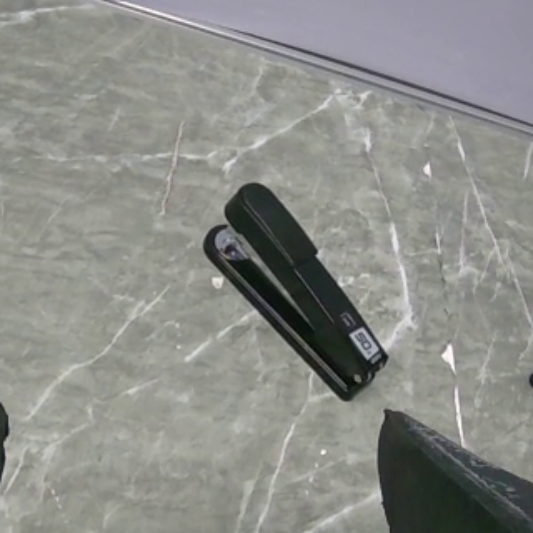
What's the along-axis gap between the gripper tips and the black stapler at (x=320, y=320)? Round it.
20 centimeters
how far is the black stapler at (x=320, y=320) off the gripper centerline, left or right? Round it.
7 centimeters to the right
